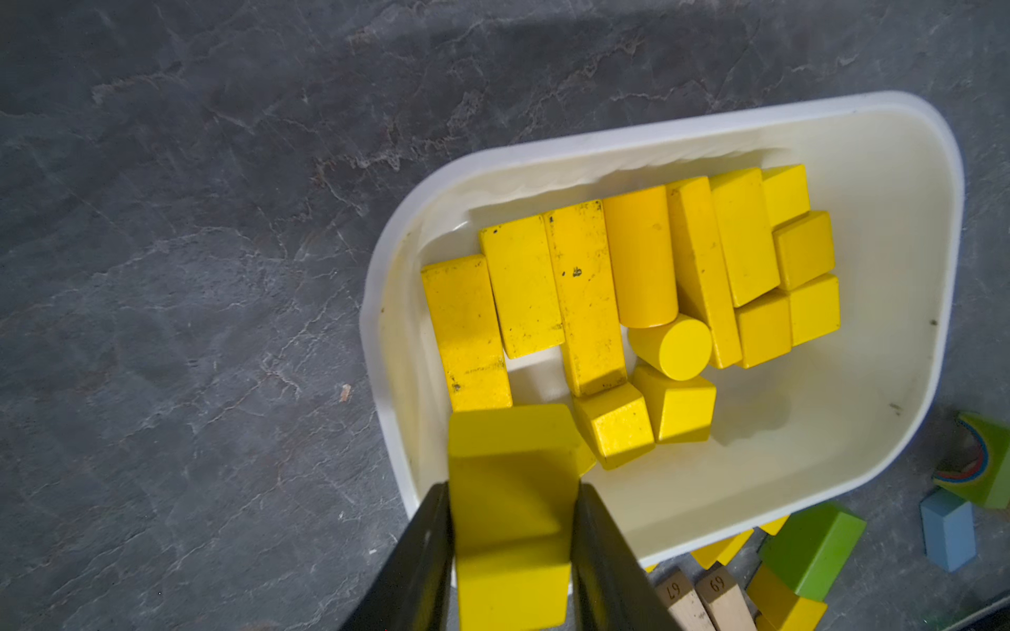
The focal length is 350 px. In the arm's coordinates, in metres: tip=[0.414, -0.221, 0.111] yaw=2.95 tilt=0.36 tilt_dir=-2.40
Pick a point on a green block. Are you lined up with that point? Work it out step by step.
Green block: at (808, 550)
Spot straight below the gripper: (509, 505)
Offset right in the picture ≈ 0.219 m
Offset up in the picture ≈ -0.125 m
Picture right, in the arm's axes = (cos(yaw), sin(yaw)) = (cos(2.95), sin(2.95)) = (-0.982, 0.190)
Picture up, in the arm's axes = (-sin(yaw), cos(yaw)) = (-0.190, -0.982)
Move = offset right · picture right + offset up · picture up = 0.219 · (-0.982, 0.190) + (-0.125) · (-0.190, -0.982) = (-0.191, 0.164) m
Goal = tip + move = (0.414, -0.221) + (-0.191, 0.164) = (0.223, -0.057) m
Distance to move = √((-0.191)² + 0.164²) = 0.252 m
Lined up (within 0.02 m)? 0.252 ≥ 0.02, so no
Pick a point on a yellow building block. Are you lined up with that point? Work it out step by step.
Yellow building block: at (457, 283)
Spot straight below the gripper: (509, 505)
Offset right in the picture ≈ -0.006 m
Offset up in the picture ≈ 0.048 m
Picture right, in the arm's axes = (cos(yaw), sin(yaw)) = (cos(2.95), sin(2.95)) = (-0.982, 0.190)
Picture up, in the arm's axes = (-sin(yaw), cos(yaw)) = (-0.190, -0.982)
Move = offset right · picture right + offset up · picture up = -0.006 · (-0.982, 0.190) + 0.048 · (-0.190, -0.982) = (-0.003, -0.048) m
Goal = tip + move = (0.414, -0.221) + (-0.003, -0.048) = (0.411, -0.269) m
Distance to move = √((-0.003)² + (-0.048)²) = 0.048 m
Lined up (within 0.02 m)? 0.048 ≥ 0.02, so no
